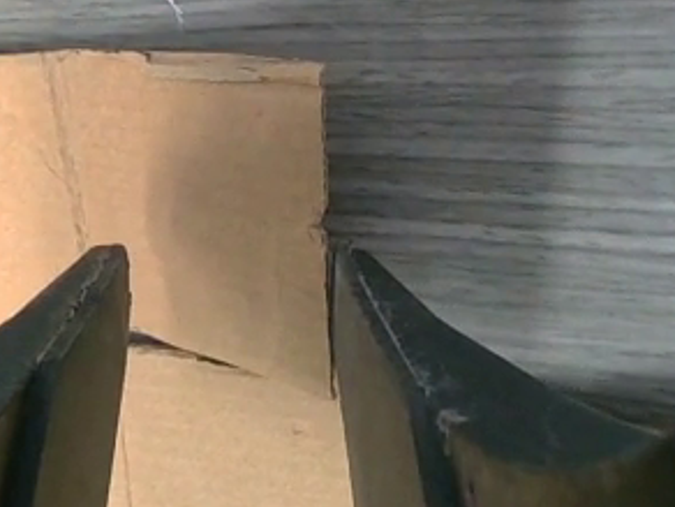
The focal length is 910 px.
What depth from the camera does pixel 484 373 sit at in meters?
0.10

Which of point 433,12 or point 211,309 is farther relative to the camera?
point 211,309

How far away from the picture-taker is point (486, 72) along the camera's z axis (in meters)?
0.15

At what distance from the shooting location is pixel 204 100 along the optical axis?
0.16 m

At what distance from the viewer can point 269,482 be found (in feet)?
0.61

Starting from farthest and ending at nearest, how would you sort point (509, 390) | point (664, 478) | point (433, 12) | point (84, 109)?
point (84, 109), point (433, 12), point (509, 390), point (664, 478)

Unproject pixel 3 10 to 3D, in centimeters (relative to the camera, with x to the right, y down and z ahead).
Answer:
(-6.5, -4.7, 16.7)

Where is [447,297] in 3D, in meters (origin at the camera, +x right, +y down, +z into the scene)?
(0.019, 0.007, 0.162)

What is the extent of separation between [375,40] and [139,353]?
80 mm

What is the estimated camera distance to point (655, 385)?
15.7 cm

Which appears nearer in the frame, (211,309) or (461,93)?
(461,93)

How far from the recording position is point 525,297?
15.8 centimetres

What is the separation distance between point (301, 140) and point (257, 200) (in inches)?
0.60

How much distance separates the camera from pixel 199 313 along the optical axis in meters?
0.18

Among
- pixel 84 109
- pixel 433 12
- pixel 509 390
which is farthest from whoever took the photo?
pixel 84 109

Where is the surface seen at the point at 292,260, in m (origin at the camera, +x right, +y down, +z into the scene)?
(-0.009, 0.001, 0.169)

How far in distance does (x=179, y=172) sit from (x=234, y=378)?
4.2cm

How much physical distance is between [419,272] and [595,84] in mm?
43

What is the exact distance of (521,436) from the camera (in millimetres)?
76

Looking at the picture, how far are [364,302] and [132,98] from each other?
2.88 inches

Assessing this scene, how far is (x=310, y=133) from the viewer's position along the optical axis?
0.16m

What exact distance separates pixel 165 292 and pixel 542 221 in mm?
73
